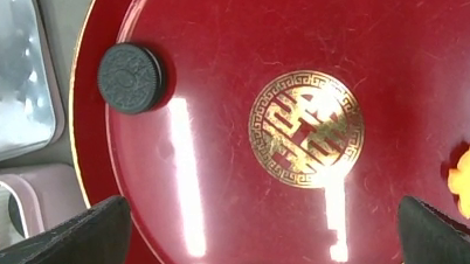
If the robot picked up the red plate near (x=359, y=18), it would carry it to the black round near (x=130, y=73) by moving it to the left in the frame.
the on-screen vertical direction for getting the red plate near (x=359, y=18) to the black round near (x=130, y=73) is down
